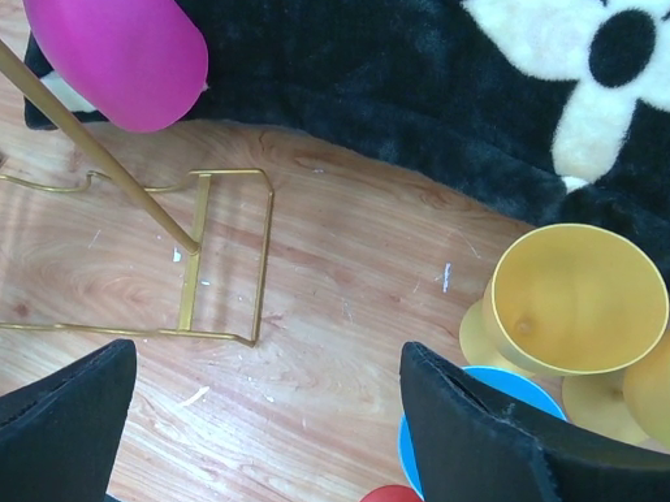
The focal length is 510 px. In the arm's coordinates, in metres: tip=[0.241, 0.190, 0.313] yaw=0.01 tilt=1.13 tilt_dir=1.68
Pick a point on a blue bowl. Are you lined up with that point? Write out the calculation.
Blue bowl: pixel (518, 384)
Going straight down, the gripper lands at: (347, 400)
Gap right in the image ~ 0.102 m
Gap up in the image ~ 0.001 m
Image right, in the arm's axes = (cos(yaw), sin(yaw)) = (cos(0.01), sin(0.01)) = (1.000, 0.010)
Image up, in the arm's axes = (-sin(yaw), cos(yaw)) = (-0.010, 1.000)
Move = gap right * image right + gap up * image up = 0.102 * (1.000, 0.010) + 0.001 * (-0.010, 1.000) = (0.102, 0.002) m
New position = tip + move = (0.241, 0.190) + (0.102, 0.002) = (0.343, 0.192) m
Length of the move = sqrt(0.102**2 + 0.002**2) = 0.102 m
Lined up (within 0.02 m)? 0.102 >= 0.02, so no
